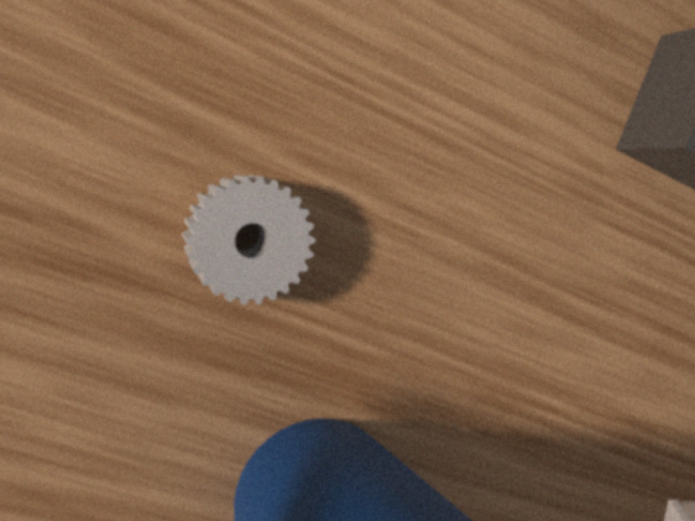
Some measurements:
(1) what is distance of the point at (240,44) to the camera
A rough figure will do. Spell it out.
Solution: Eighteen centimetres
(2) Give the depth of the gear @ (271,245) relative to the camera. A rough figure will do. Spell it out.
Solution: Eighteen centimetres
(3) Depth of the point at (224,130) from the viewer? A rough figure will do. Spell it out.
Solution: Eighteen centimetres
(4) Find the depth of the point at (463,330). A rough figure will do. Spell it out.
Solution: Twenty-one centimetres
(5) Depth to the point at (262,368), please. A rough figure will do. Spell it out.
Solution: Twenty centimetres
